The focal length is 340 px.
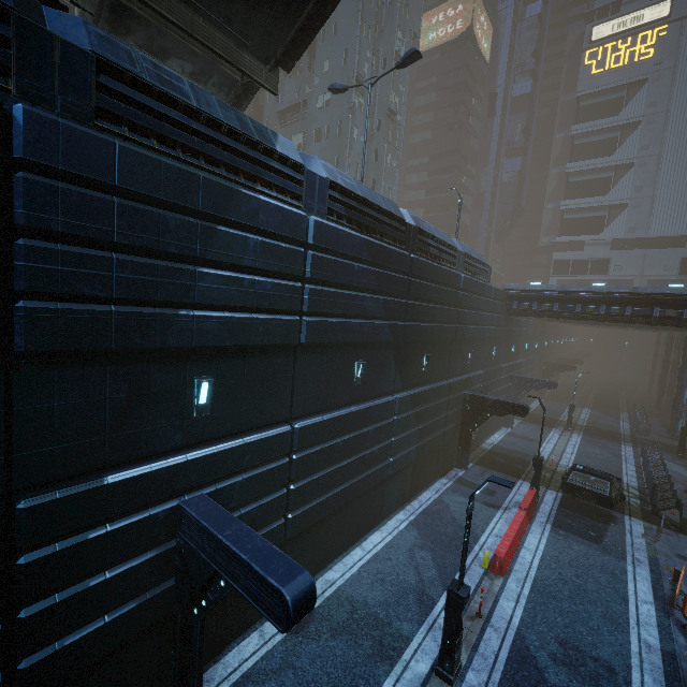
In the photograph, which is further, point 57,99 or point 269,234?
point 269,234

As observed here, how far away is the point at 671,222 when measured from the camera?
49.8 m

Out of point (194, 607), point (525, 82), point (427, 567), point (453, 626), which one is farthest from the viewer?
point (525, 82)

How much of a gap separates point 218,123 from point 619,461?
32478 mm

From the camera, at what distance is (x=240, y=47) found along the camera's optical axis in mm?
10930

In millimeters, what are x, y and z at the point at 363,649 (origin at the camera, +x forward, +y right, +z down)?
(9617, 556, 8580)

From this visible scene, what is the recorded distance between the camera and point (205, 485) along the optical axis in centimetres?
812

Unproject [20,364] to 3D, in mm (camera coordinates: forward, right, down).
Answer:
(5363, -5036, 327)

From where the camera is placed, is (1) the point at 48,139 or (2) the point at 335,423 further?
(2) the point at 335,423

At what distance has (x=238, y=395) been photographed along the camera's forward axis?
862 cm

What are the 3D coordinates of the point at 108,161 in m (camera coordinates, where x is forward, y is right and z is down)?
(5.74, -3.92, -3.04)

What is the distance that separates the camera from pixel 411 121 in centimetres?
5650

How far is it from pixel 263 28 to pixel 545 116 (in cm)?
8475

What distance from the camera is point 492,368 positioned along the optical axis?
1032 inches

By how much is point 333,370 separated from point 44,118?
8656 mm

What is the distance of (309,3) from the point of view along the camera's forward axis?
10.5 metres

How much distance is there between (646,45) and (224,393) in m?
78.2

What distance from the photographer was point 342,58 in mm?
30719

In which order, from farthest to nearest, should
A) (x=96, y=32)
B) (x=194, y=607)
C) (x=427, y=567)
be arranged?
(x=427, y=567), (x=194, y=607), (x=96, y=32)

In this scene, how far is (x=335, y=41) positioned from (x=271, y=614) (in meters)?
40.8

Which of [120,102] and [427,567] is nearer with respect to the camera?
[120,102]

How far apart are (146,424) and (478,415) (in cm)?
1881

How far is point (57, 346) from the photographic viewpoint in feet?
18.1
